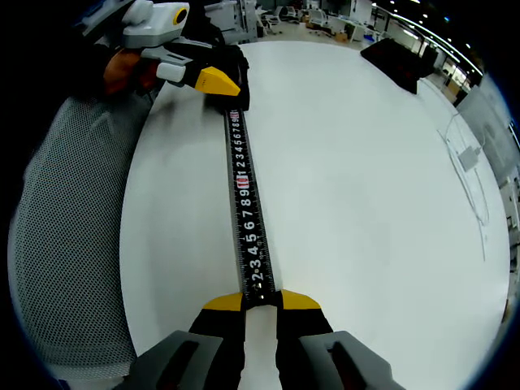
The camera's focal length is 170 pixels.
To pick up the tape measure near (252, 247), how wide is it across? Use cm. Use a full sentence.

Side to side, the width of the tape measure near (252, 247) is about 2.3 cm.

